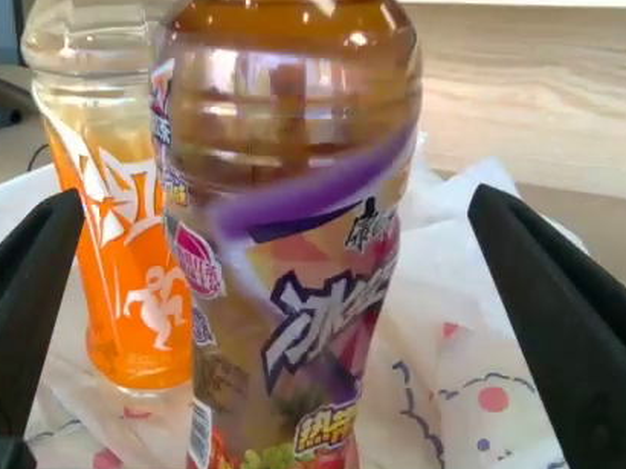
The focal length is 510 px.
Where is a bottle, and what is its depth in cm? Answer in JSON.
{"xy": [287, 86], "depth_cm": 9.2}
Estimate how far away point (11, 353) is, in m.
0.082
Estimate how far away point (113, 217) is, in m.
0.188
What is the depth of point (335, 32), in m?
0.091
